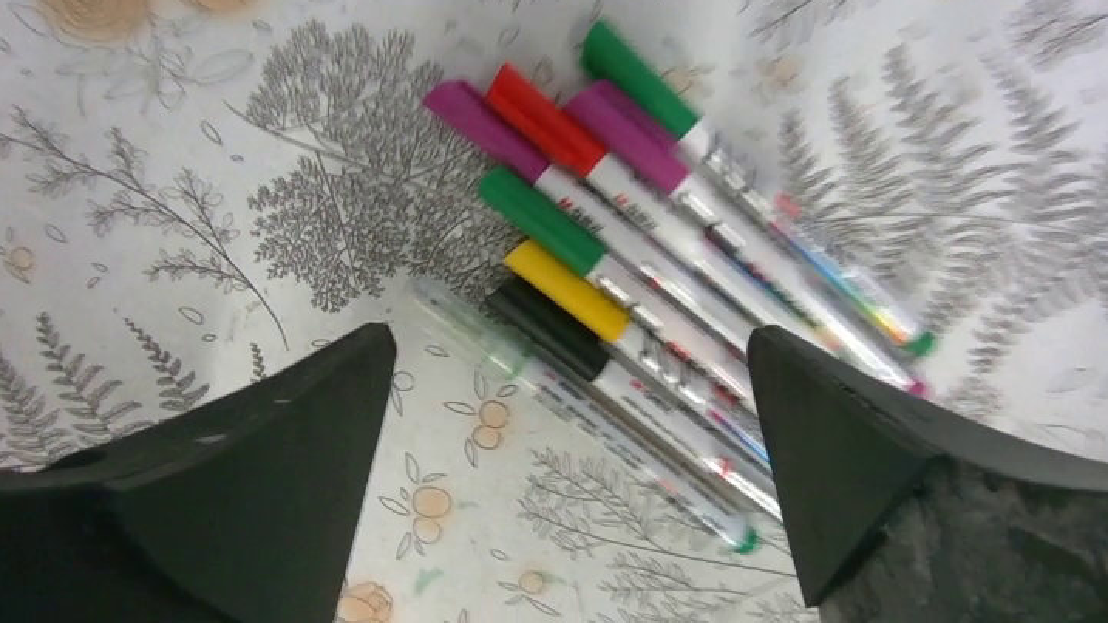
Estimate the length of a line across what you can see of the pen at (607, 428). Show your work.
Actual size ≈ 13.8 cm
Opposite edges: (411, 283), (756, 539)
Size in pixels = √((756 - 411)² + (539 - 283)²) = 430 px
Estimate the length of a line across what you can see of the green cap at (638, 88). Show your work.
Actual size ≈ 4.1 cm
Opposite edges: (586, 36), (683, 133)
Size in pixels = √((683 - 586)² + (133 - 36)²) = 137 px
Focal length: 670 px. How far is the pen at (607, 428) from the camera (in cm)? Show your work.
Distance from the camera = focal length × actual size / size in pixels = 670 × 13.8 / 430 = 21.5 cm
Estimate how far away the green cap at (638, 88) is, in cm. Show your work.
Distance from the camera = focal length × actual size / size in pixels = 670 × 4.1 / 137 = 20.1 cm
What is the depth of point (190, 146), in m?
0.213
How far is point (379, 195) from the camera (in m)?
0.212
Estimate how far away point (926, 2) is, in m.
0.203
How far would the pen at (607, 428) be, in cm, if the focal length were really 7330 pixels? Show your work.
Distance from the camera = focal length × actual size / size in pixels = 7330 × 13.8 / 430 = 235.2 cm
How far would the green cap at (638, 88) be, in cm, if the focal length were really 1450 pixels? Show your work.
Distance from the camera = focal length × actual size / size in pixels = 1450 × 4.1 / 137 = 43.4 cm
